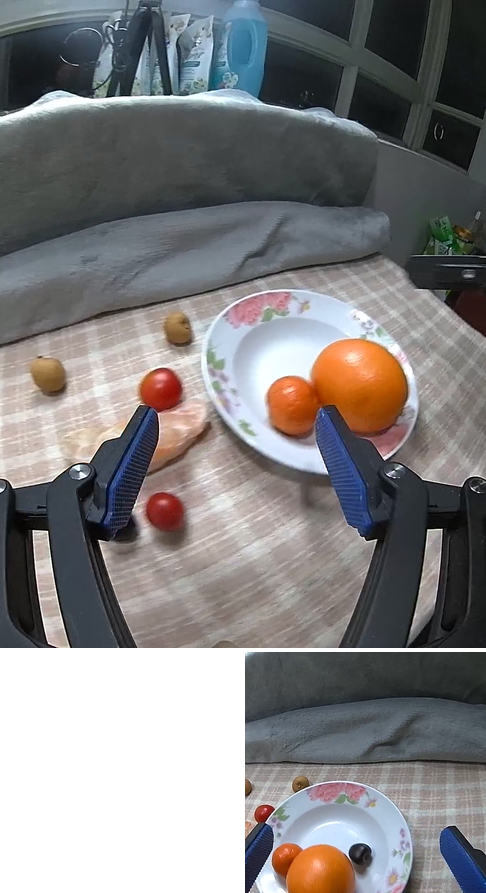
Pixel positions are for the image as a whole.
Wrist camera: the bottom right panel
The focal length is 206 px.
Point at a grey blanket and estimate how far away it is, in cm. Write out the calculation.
Position in the image: (370, 732)
Edge pixels: (361, 701), (363, 763)
Span in the image = √((363 − 361)² + (763 − 701)²) = 62 px
Real span ≈ 9.0 cm
Distance = focal length × real span / span in the image = 206 × 9.0 / 62 = 29.9 cm
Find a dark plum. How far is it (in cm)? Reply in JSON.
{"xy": [360, 853], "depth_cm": 19.5}
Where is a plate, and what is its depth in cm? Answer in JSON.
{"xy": [386, 815], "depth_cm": 21.3}
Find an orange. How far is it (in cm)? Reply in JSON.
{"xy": [321, 886], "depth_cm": 14.0}
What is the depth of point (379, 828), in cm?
21.6
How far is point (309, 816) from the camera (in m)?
0.249
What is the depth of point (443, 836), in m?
0.105
